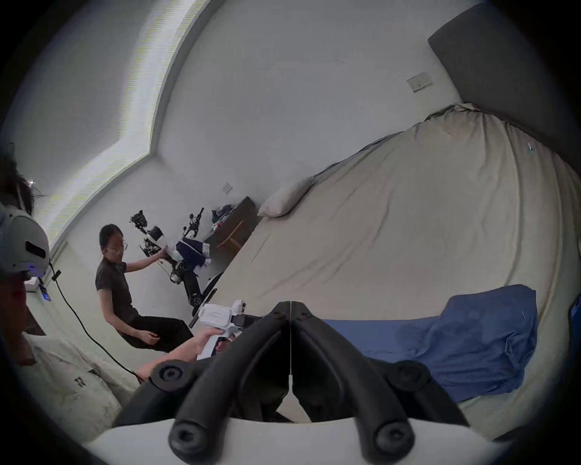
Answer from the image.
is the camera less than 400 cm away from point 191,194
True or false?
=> true
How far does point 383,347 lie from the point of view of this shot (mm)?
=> 244 mm or so.
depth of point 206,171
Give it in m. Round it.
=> It's roughly 1.94 m from the lens.
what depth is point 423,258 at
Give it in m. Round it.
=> Around 0.31 m.
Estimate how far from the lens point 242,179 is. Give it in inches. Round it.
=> Looks like 72 in.
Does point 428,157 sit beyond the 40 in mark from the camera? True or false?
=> false
